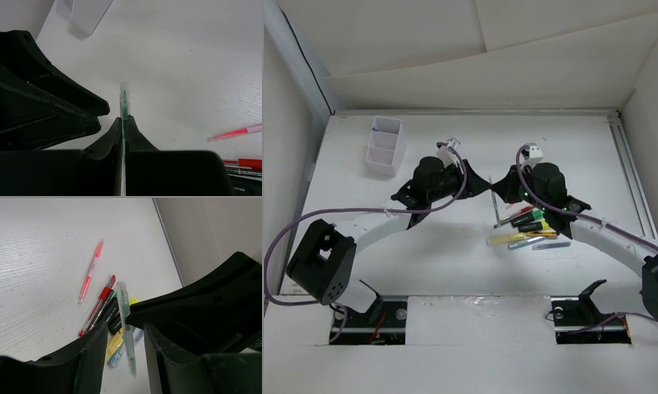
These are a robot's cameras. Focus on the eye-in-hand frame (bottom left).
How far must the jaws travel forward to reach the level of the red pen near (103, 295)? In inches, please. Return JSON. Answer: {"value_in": 6.1}
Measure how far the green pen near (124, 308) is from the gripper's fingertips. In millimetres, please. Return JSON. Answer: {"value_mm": 18}
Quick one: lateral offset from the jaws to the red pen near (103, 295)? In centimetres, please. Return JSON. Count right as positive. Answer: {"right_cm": -5.0}
